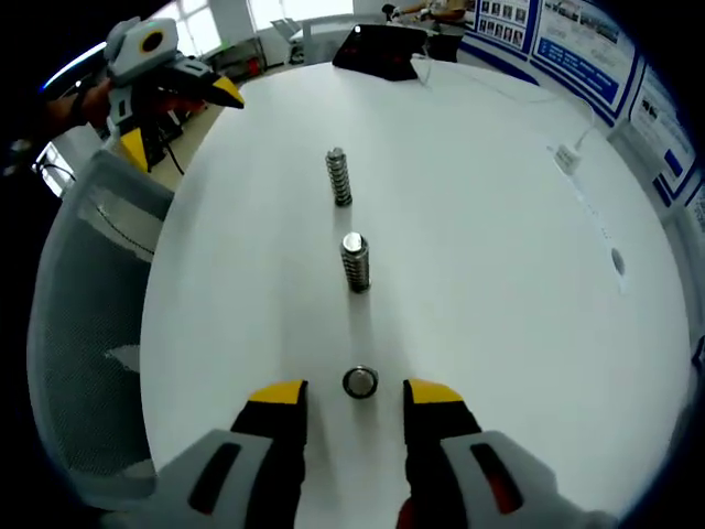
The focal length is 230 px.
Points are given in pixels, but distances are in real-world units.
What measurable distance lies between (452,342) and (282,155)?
26.4 centimetres

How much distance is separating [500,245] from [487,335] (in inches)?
3.25

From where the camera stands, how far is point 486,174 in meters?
0.21

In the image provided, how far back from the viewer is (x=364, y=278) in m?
0.15

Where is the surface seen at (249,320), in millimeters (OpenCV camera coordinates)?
(-83, 37, 165)

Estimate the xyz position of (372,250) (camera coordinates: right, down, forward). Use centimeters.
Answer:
(1.3, -1.7, 18.2)

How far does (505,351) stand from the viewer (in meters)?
0.14

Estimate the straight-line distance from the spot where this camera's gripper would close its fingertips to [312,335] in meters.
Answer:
0.05

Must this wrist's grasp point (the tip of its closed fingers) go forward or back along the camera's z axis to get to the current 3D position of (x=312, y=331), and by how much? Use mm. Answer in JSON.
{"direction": "forward", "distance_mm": 33}

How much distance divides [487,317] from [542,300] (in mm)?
64

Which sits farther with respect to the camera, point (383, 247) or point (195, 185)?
point (195, 185)

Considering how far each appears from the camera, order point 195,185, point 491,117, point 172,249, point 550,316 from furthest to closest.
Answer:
point 491,117 > point 195,185 > point 172,249 > point 550,316

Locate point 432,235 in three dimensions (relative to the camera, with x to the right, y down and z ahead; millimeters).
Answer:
(63, -31, 184)

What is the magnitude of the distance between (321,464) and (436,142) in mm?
337

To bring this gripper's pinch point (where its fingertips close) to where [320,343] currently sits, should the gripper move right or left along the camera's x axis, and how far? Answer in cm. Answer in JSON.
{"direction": "left", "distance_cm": 2.9}

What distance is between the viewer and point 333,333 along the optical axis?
15.7 cm

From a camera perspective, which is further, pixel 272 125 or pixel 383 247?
pixel 272 125

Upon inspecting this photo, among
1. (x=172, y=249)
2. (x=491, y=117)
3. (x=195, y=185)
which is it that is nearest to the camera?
(x=172, y=249)

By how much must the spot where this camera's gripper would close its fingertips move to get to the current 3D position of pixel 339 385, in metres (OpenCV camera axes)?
(-0.015, 0.013, 0.017)

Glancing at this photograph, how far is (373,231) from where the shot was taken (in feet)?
0.62

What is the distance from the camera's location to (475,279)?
6.52 inches

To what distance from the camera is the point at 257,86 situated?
1.326 ft

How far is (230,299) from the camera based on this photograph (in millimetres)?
173

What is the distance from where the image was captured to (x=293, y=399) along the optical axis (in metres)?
0.09

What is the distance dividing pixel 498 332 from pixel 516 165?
21.8cm

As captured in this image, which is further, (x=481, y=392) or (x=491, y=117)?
(x=491, y=117)

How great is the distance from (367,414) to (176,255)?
0.24 meters
